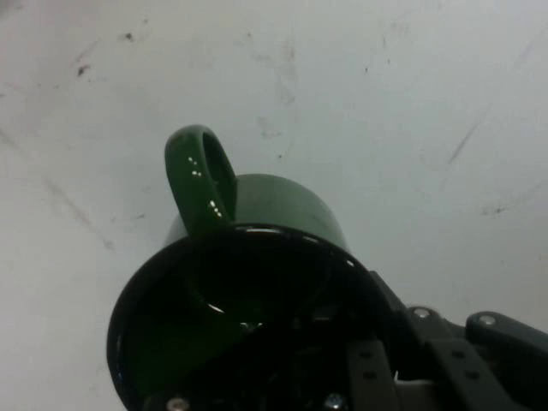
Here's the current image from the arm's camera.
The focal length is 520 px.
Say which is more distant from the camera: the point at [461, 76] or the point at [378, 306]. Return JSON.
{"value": "point at [461, 76]"}
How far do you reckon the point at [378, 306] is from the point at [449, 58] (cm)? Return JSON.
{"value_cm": 16.4}
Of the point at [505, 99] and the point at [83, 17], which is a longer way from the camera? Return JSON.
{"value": "point at [83, 17]"}
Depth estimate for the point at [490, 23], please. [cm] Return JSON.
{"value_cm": 25.3}
